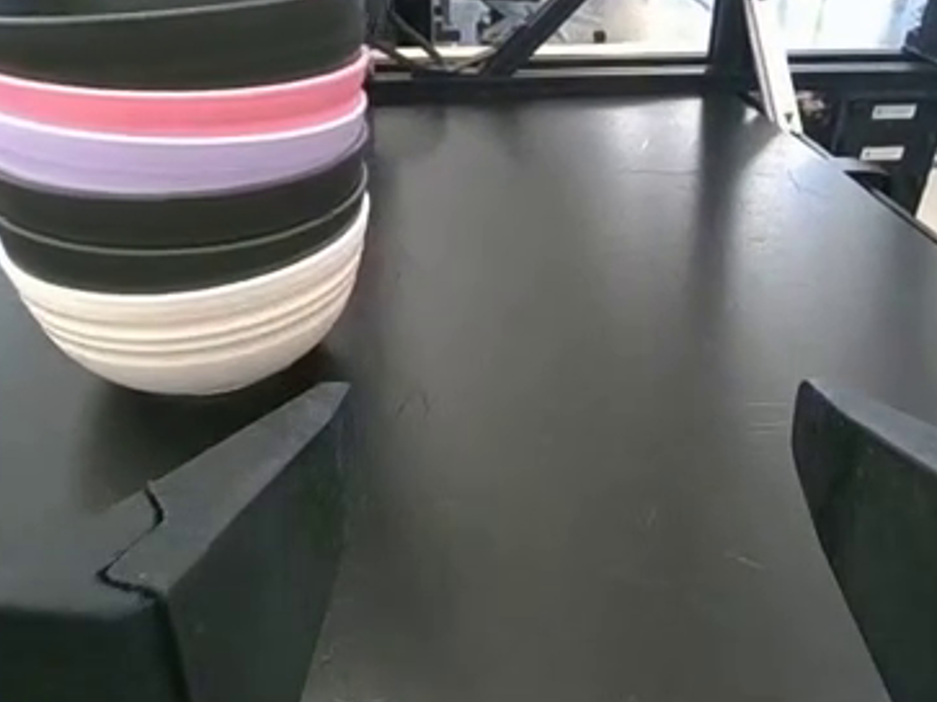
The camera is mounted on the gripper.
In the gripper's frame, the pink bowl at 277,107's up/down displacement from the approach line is 1.6 cm up.
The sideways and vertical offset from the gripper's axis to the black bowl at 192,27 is 10.2 cm left and 4.2 cm up.
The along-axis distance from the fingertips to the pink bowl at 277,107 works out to 17.1 cm.
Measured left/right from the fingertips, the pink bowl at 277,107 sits 8.3 cm left.
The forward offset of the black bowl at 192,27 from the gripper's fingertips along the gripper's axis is 15.6 cm.
